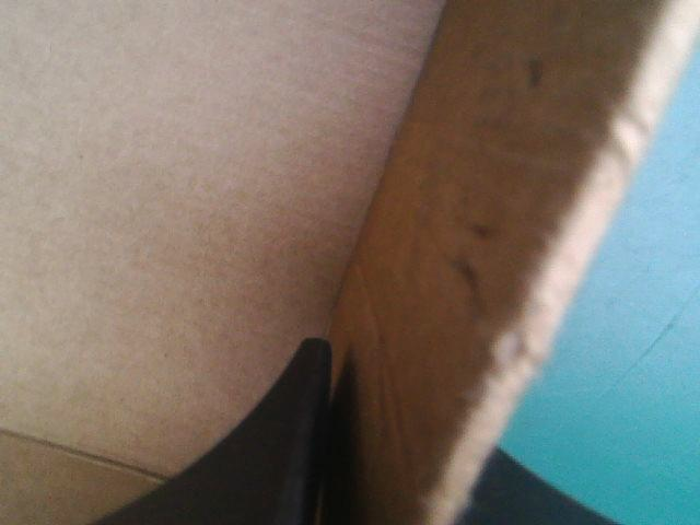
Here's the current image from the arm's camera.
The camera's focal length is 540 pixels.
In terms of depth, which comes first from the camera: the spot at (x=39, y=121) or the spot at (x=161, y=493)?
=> The spot at (x=161, y=493)
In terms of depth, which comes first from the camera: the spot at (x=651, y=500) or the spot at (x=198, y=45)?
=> The spot at (x=198, y=45)
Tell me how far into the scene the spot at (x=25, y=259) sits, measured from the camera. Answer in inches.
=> Approx. 6 inches
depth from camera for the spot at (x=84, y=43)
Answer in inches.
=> Approx. 6 inches
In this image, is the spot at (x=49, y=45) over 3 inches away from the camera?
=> Yes
